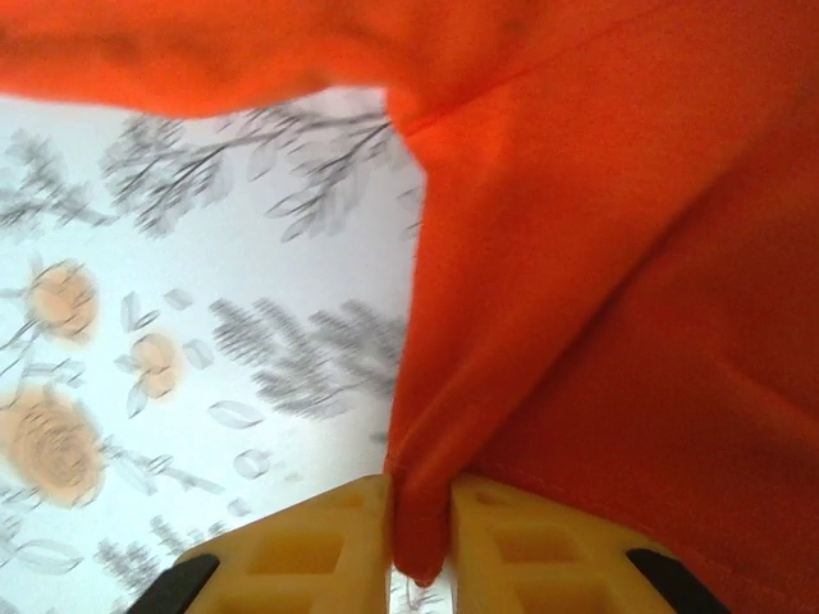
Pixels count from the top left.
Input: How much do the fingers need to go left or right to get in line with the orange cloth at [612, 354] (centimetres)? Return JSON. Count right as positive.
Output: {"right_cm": 3.1}
